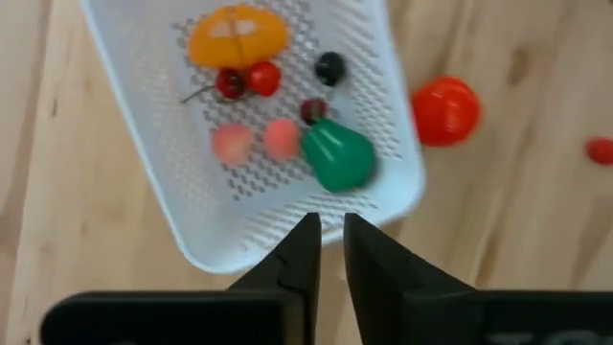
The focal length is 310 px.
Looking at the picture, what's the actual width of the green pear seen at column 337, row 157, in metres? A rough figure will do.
0.06 m
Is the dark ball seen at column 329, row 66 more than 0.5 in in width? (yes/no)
yes
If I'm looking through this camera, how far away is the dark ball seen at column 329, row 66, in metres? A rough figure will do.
0.23 m
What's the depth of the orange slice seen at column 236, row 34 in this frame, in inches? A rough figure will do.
8 in
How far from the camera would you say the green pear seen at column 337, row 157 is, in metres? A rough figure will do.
0.22 m
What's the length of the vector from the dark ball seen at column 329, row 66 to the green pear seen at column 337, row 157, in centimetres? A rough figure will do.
7 cm
